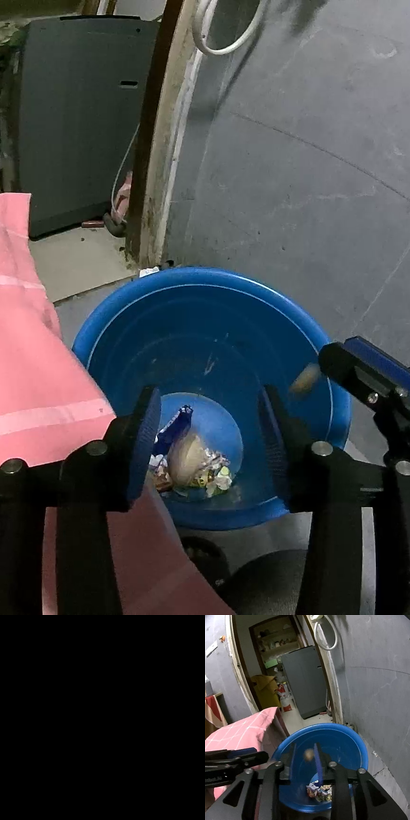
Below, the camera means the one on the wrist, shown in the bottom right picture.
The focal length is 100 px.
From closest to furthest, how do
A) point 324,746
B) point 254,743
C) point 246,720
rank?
1. point 254,743
2. point 324,746
3. point 246,720

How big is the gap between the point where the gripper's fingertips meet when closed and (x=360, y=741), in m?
0.163

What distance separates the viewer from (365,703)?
22.89 inches

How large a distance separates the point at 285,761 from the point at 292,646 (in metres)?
2.089

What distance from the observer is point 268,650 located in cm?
148.3

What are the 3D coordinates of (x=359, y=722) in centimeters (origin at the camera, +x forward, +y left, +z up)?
(73.6, -44.5, -4.3)

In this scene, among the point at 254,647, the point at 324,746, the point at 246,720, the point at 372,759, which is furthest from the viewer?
the point at 254,647

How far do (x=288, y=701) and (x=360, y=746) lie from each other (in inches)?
60.84

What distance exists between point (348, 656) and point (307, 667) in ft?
1.795

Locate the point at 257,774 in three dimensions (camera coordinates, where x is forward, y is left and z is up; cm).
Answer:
(6.4, 4.3, -4.9)

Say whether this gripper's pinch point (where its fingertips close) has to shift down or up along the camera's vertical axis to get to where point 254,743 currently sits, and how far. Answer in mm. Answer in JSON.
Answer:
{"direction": "down", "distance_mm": 23}

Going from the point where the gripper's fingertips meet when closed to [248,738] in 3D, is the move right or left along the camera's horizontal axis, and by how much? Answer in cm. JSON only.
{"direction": "left", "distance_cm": 15.2}

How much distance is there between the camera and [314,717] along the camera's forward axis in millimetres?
1258

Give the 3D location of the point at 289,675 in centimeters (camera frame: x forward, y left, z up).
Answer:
(98.0, 19.6, 46.0)

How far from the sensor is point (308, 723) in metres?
1.196

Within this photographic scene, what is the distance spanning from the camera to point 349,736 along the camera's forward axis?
0.823 feet

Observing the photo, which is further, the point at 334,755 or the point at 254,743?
the point at 334,755

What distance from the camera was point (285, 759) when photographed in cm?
8.6

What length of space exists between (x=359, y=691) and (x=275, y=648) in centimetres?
179.7

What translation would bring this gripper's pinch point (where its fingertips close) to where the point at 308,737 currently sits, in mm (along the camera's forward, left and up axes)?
(215, -8, -33)

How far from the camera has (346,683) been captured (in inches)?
29.14

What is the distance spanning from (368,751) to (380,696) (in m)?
0.448

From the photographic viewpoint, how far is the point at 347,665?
616 mm

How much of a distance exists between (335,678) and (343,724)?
0.451 metres

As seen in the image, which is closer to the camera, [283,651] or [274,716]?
[274,716]

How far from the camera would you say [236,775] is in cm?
6.5

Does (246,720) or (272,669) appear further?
(272,669)
